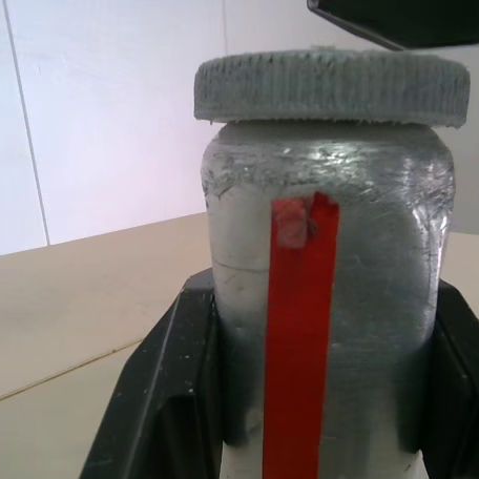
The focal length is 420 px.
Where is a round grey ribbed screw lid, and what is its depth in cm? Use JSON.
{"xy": [377, 86], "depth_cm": 5.8}
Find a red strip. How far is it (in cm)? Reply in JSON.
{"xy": [305, 225], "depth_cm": 5.9}
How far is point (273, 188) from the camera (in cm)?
6.1
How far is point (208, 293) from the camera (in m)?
0.075
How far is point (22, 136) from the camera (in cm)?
59.2
